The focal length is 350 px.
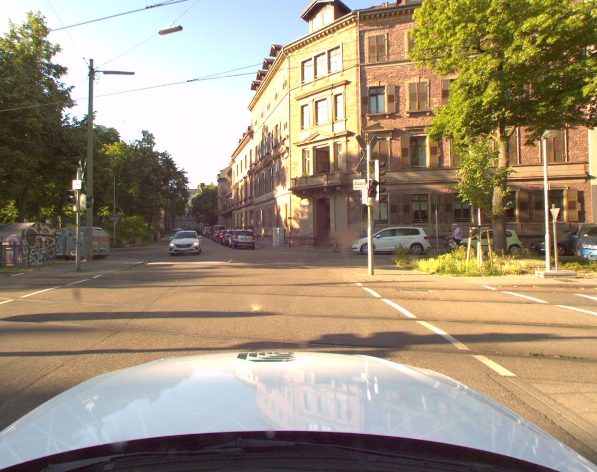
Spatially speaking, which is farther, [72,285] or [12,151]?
[12,151]

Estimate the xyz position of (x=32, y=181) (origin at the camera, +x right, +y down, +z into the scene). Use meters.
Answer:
(-15.44, -3.13, 18.40)

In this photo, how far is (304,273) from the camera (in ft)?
39.0

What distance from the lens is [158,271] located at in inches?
481

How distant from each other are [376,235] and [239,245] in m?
11.4

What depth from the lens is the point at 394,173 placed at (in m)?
25.1

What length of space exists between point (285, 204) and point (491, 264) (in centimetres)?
2025

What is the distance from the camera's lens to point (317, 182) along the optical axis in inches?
1034

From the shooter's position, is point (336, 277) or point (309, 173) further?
point (309, 173)

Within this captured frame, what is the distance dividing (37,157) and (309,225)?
18.8 meters

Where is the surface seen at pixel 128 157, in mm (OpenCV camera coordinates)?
(-20502, -9344, 39365)

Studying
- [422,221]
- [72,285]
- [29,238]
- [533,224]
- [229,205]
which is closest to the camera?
[72,285]

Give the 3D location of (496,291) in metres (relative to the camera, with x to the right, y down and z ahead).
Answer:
(4.45, 1.23, 8.55)

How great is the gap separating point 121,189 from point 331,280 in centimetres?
3987

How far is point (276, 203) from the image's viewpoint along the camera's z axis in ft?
110

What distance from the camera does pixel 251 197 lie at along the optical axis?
142 feet

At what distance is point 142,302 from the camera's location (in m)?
6.97

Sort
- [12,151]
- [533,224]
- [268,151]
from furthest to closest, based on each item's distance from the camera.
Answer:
[268,151] > [533,224] > [12,151]

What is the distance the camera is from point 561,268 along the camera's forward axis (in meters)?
11.9

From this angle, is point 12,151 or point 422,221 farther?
point 422,221

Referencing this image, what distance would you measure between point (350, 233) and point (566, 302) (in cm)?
1859

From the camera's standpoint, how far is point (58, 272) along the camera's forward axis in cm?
1228

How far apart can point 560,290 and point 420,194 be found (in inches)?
662
